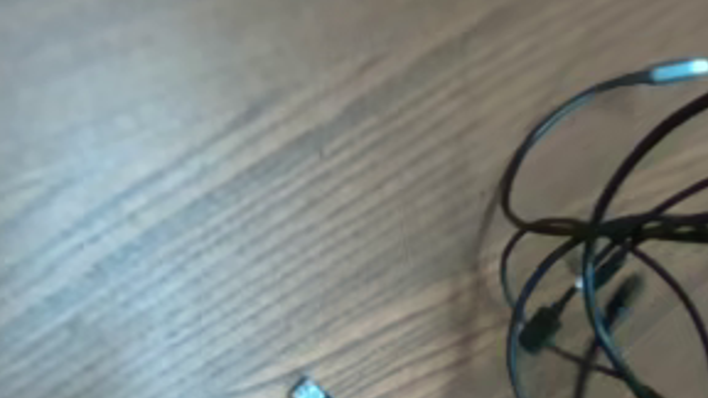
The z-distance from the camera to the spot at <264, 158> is 39.3 cm.
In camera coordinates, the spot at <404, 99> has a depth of 43.0 cm.
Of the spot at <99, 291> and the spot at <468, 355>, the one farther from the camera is the spot at <468, 355>.
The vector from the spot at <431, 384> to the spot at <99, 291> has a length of 17.3 cm.
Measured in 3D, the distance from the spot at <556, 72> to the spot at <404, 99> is 10.3 cm.
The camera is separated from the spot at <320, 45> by 41.6 cm.
